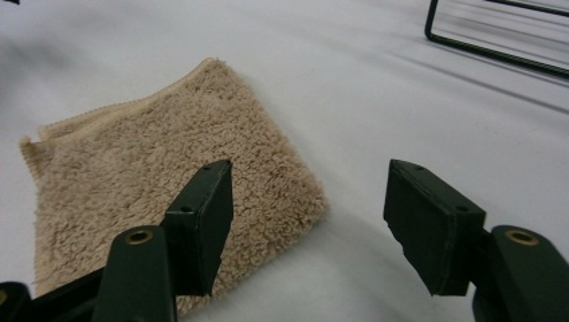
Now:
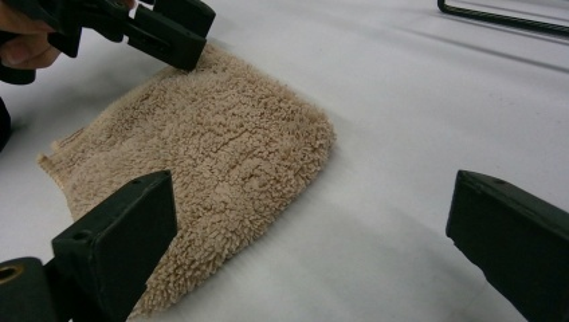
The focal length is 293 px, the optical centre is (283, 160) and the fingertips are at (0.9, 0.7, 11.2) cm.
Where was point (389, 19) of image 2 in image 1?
[380, 43]
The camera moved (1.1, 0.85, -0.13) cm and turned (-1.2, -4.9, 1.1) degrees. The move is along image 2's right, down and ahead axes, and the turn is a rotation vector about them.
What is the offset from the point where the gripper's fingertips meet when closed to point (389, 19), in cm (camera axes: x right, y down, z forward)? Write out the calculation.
Same point in image 1: (380, 43)
Lens distortion: small
Corrected for the turn = (380, 43) rotated by (1.2, 4.9, -1.1) degrees = (407, 30)
Disparity in x = 407 - 389 = 18 px
Pixels from centre = 407 - 283 = 124 px
Depth = (focal length * move right - pixels from centre * move ahead) / disparity = (293 * 1.1 - 124 * (-0.13)) / 18 = (322.3 - (-16.12)) / 18 = 338.42 / 18 = 18.8 cm
Right of the camera: about 6.9 cm
Down from the camera: about -9.2 cm
Offset = (right, down, depth) - fingertips = (6.9, -9.2, 18.8) - (0.9, 0.7, 11.2) = (6.0, -9.9, 7.6) cm
Would the fingertips close on that exact spot? no
